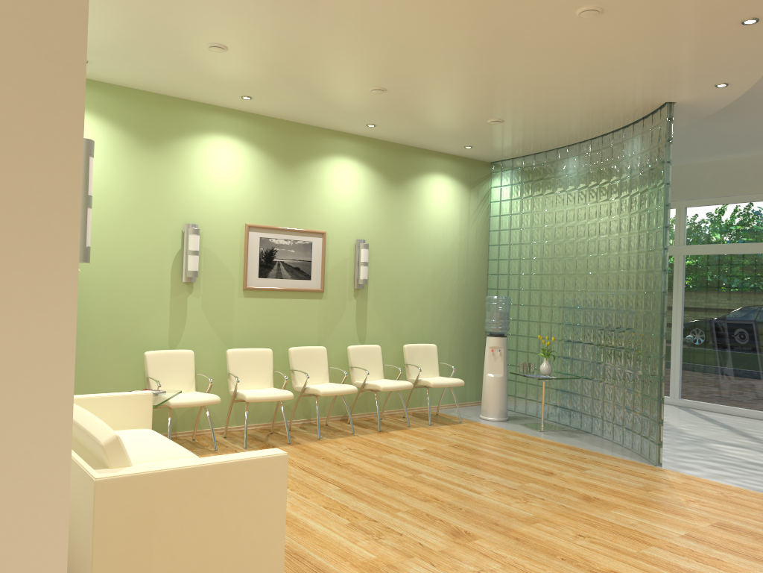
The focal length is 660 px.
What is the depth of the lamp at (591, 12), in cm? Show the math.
Opposite edges: (576, 12), (602, 12)
True span: about 16.9 cm
Span in the image = 602 - 576 = 26 px
Depth = focal length * true span / span in the image = 660 * 16.9 / 26 = 429.0 cm
